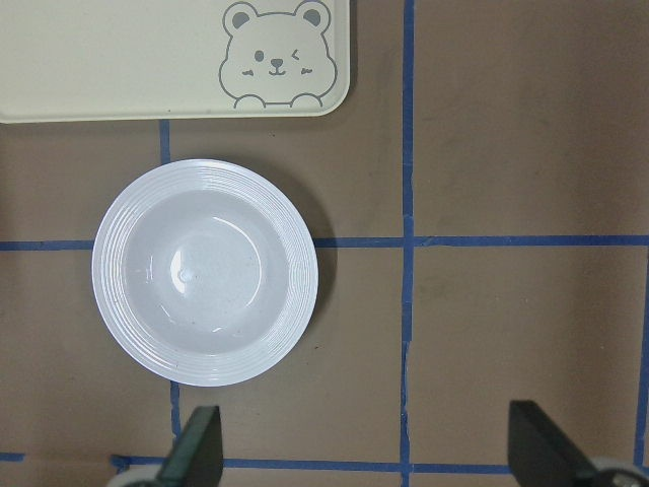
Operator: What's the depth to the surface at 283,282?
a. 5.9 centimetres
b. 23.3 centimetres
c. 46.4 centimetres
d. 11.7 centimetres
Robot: c
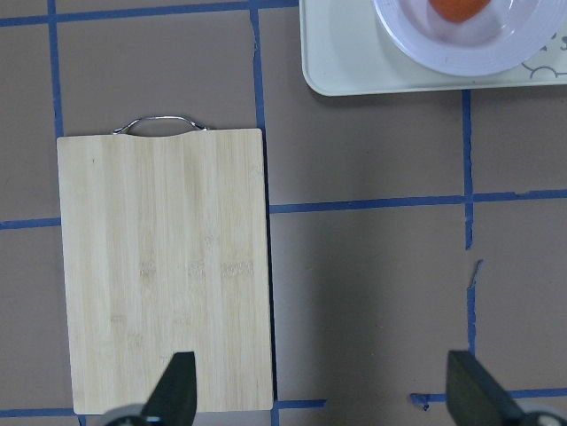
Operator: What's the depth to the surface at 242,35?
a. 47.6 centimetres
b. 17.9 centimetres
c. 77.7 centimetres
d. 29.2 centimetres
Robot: a
